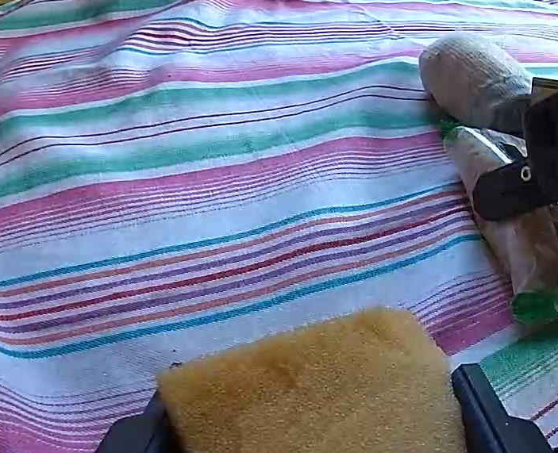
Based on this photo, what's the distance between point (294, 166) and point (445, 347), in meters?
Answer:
~0.095 m.
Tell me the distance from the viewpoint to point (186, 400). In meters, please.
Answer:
~0.095 m.
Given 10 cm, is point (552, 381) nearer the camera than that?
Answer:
No.
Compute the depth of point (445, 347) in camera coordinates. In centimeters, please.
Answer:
~14.1 cm.
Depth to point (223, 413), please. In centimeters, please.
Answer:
~9.3 cm.
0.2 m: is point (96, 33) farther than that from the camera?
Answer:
Yes.
